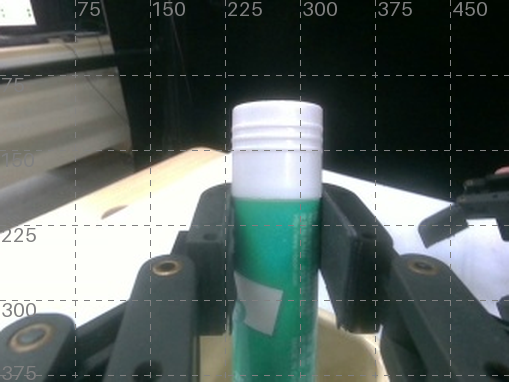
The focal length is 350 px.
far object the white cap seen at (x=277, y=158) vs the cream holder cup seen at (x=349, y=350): The cream holder cup
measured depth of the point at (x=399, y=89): 848 mm
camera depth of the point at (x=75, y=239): 370 mm
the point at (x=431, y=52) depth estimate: 791 mm
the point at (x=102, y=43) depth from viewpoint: 1489 mm
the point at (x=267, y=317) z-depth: 89 mm
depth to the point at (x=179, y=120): 1429 mm
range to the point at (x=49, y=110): 1404 mm
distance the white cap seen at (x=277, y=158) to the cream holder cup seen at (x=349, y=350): 106 mm
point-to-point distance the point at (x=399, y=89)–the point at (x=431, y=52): 102 mm
